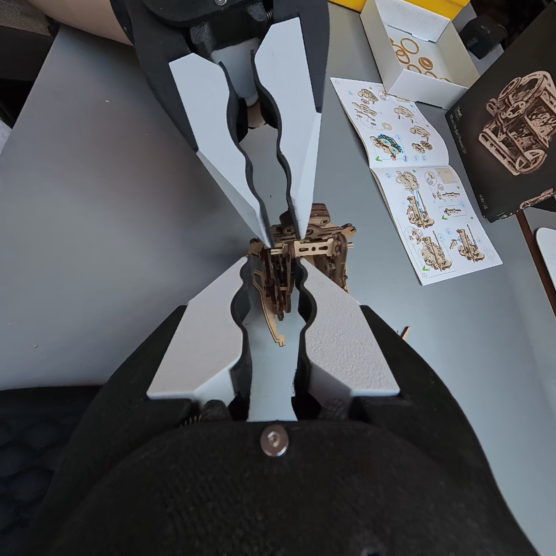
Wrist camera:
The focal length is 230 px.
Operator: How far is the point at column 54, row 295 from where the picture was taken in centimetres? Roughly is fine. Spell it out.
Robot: Sixteen centimetres.
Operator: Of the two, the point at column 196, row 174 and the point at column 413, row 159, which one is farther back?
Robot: The point at column 413, row 159.
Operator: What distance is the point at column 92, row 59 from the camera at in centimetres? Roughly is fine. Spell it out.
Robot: Twenty-three centimetres.
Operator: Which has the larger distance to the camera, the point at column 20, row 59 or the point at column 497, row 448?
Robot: The point at column 20, row 59.
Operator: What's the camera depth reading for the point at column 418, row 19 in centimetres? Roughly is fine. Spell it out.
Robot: Forty-one centimetres.
